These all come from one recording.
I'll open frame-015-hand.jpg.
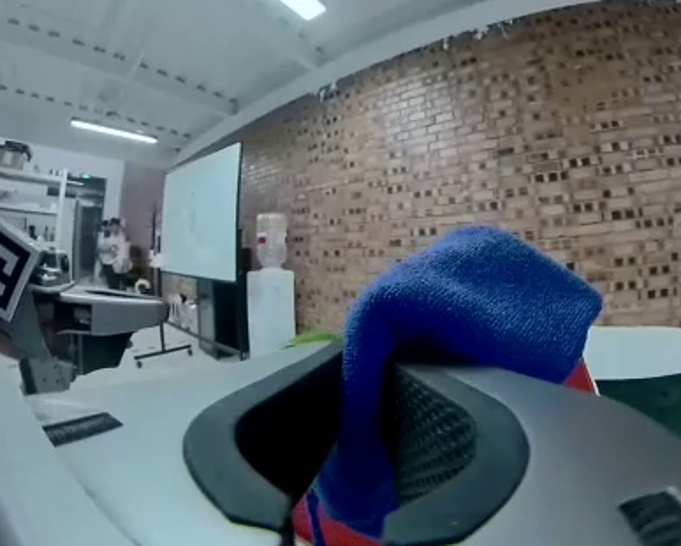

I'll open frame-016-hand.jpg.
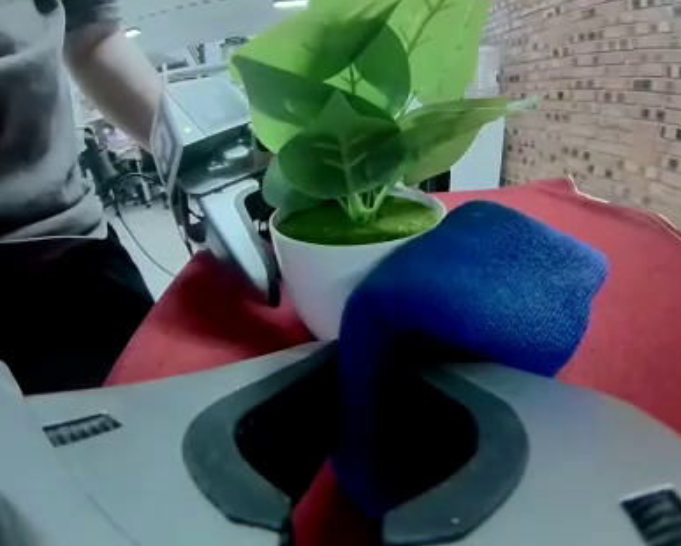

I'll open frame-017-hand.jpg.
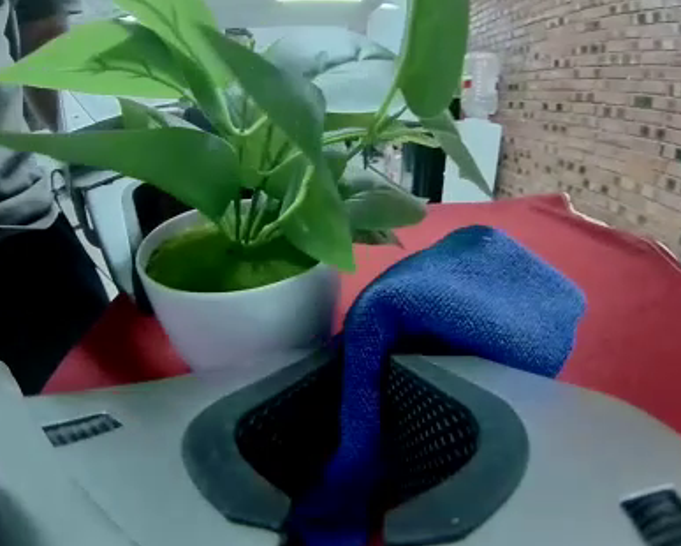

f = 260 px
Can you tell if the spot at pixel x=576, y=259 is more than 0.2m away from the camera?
yes
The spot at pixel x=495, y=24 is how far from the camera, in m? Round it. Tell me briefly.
About 1.3m from the camera.
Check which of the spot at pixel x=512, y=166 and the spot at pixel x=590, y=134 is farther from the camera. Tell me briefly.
The spot at pixel x=512, y=166.
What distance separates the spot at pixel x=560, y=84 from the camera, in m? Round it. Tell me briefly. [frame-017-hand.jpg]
Approximately 1.0m.
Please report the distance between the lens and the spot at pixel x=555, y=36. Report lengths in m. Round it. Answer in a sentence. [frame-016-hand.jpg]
The depth is 0.9m.
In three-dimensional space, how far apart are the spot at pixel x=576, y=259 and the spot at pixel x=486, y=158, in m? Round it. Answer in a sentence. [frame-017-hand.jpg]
It comes to 1.8m.
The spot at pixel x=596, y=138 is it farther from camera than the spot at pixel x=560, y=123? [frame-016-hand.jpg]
no
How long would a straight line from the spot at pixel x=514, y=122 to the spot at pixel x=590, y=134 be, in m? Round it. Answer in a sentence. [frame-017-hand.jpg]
My estimate is 0.7m.
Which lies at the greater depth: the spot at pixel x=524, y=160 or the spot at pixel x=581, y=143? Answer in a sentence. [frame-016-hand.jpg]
The spot at pixel x=524, y=160 sits farther back.
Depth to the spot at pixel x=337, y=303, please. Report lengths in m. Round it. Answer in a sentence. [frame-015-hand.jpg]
It's 2.3m away.
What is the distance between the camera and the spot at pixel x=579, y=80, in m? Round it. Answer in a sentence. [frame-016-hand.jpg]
It's roughly 0.9m from the lens.
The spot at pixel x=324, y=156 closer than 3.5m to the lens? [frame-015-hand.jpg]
yes
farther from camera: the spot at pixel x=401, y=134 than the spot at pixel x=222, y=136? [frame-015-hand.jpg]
no
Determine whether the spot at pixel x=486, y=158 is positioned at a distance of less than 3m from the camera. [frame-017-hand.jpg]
yes
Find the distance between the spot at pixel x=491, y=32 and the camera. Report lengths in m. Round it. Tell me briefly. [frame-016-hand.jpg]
Somewhere near 1.4m.
